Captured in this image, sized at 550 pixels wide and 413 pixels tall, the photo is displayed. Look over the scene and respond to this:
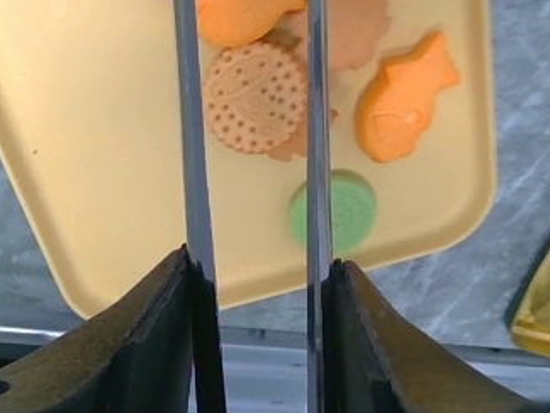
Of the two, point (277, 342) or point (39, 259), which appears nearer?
point (39, 259)

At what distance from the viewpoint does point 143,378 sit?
0.094 metres

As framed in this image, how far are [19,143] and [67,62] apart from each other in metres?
0.043

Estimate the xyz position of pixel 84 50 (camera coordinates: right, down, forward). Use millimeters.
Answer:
(-80, -65, 279)

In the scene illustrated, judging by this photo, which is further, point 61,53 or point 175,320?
point 61,53

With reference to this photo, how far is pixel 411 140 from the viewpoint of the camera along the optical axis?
30.9cm

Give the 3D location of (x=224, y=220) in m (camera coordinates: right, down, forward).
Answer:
(-0.024, 0.007, 0.329)

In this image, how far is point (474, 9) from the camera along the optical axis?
29.3 centimetres

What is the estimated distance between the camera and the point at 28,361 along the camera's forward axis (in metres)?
0.089

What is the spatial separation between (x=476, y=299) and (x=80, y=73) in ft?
0.825

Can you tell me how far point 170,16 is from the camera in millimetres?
277

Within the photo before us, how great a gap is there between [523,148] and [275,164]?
0.432 feet

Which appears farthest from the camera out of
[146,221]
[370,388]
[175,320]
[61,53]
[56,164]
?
[146,221]

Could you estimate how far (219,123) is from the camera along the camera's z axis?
28.7cm

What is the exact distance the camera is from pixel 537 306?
394 mm

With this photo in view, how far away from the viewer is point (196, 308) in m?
0.134

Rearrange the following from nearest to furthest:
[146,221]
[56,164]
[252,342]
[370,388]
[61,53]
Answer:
1. [370,388]
2. [61,53]
3. [56,164]
4. [146,221]
5. [252,342]

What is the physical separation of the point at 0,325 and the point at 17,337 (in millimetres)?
11

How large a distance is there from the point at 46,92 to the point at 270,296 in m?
0.150

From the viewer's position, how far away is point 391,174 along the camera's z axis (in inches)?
13.08

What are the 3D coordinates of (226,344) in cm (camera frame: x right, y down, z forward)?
(-2.7, 7.6, 37.2)

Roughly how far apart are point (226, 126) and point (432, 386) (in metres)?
0.219

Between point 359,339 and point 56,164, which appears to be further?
point 56,164
